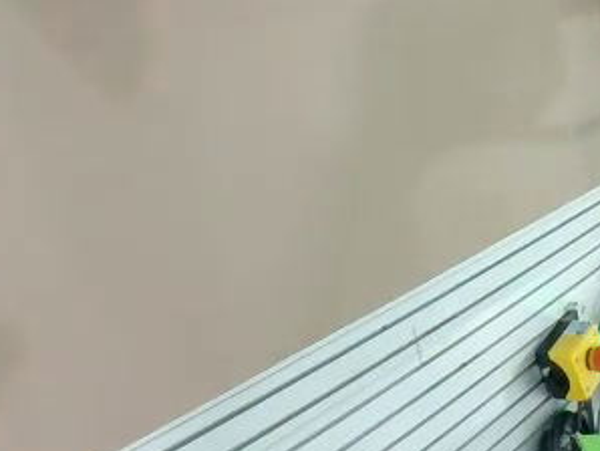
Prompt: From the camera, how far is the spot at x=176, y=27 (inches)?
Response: approx. 17.0 in

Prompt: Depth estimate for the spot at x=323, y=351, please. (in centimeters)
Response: approx. 68.6 cm

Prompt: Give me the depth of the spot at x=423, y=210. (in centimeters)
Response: approx. 56.6 cm

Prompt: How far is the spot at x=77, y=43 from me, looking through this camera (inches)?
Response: approx. 15.5 in

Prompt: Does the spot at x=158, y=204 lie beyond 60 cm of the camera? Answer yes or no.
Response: no

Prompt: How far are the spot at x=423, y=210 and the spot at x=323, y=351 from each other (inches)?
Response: approx. 7.6 in

